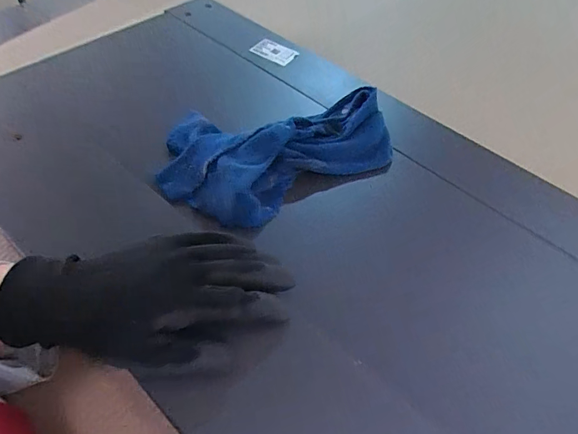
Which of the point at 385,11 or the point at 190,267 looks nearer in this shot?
the point at 190,267

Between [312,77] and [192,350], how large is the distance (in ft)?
1.49

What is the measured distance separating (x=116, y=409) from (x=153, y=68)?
1.700ft

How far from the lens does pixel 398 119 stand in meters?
0.43

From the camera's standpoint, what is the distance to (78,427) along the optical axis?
0.29 metres

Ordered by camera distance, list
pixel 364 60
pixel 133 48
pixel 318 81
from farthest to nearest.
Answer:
pixel 364 60 > pixel 318 81 > pixel 133 48

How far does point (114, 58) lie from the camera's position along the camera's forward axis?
564 mm

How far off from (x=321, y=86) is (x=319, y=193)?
11.32 inches

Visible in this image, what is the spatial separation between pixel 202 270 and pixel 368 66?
95.4 centimetres

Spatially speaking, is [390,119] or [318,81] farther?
[318,81]

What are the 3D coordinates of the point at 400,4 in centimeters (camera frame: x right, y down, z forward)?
(23.5, -44.9, 82.5)

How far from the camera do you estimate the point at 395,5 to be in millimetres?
833

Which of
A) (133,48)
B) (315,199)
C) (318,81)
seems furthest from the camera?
(318,81)

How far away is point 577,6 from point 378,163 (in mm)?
1029

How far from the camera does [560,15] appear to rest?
40.91 inches

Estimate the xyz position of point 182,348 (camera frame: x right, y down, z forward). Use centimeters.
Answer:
(-6.7, 8.2, 24.6)

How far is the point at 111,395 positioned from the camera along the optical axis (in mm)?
303

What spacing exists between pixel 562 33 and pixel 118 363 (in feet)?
4.31

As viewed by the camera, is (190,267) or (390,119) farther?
(390,119)

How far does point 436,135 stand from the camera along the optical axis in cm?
43.7

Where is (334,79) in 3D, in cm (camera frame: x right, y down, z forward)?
(6.9, -21.2, 60.4)

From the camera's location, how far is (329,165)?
1.304 feet

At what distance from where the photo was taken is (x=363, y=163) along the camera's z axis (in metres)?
0.41
